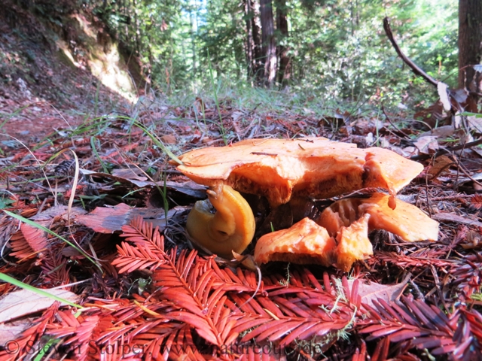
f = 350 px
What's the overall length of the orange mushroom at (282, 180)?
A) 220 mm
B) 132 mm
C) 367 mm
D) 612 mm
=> B)
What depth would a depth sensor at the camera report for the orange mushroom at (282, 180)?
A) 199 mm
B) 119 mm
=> A)
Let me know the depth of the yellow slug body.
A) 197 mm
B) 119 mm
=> A)
